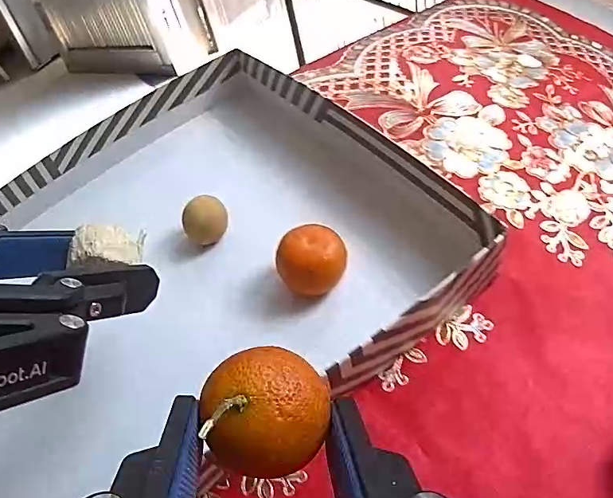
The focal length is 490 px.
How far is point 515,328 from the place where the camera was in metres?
0.20

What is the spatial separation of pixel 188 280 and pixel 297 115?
12.3cm

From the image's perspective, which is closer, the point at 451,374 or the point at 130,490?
the point at 130,490

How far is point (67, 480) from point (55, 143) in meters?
1.93

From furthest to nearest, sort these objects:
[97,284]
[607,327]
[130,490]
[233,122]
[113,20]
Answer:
[113,20]
[233,122]
[607,327]
[97,284]
[130,490]

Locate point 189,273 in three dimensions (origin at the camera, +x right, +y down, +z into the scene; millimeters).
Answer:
(-60, 12, 247)

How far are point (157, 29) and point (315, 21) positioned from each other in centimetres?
99.5

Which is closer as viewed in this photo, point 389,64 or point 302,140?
point 302,140

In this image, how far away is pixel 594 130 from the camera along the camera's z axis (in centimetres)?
27.0

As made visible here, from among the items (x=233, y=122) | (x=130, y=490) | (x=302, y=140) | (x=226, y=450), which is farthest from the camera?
(x=233, y=122)

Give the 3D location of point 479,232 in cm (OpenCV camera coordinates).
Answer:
(7.7, -0.8, 20.9)

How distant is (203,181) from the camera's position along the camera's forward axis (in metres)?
0.29

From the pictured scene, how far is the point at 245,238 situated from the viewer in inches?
10.05

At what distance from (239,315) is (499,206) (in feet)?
0.48

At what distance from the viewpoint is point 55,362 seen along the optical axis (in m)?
0.11

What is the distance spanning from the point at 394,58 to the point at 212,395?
0.992 ft

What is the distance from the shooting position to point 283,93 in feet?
0.98

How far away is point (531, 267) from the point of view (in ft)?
0.72

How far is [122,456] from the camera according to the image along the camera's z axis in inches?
7.48

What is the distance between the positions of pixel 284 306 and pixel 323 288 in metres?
0.02

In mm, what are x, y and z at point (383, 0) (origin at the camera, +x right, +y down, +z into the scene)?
(156, -477, 852)

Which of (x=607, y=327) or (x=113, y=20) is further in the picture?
(x=113, y=20)

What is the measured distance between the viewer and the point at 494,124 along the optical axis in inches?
11.17
